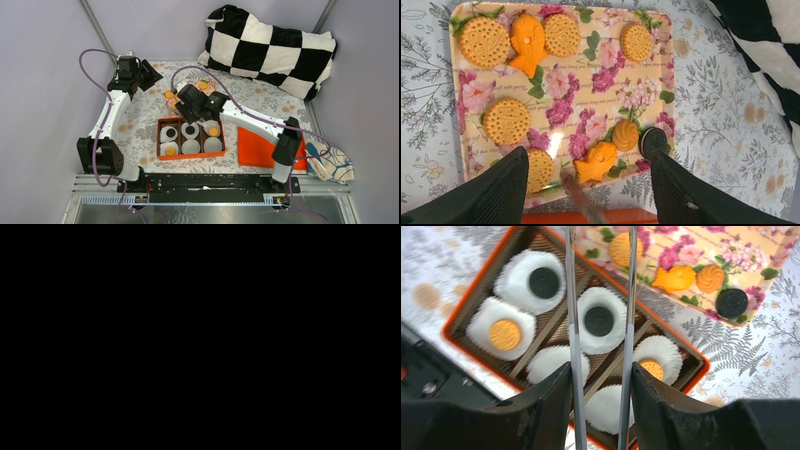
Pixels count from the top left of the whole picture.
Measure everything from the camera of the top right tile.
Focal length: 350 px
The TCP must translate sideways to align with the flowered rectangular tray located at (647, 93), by 2.9 inches to the right.
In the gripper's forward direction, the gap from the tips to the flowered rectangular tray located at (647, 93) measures 9.6 inches.
